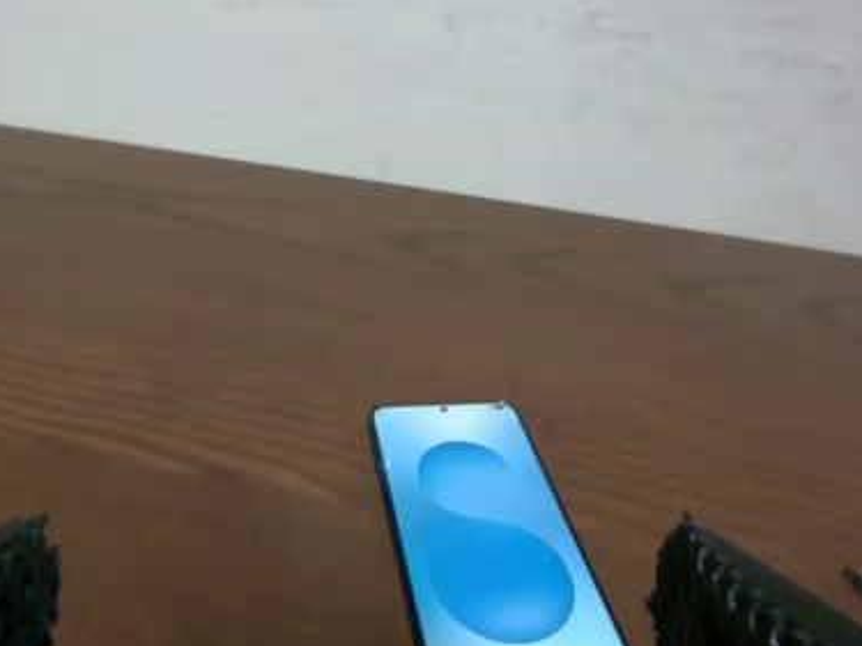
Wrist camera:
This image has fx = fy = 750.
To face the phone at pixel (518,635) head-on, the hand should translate 0.06m to the right and 0.15m down.
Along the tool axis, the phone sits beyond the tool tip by 0.12m.
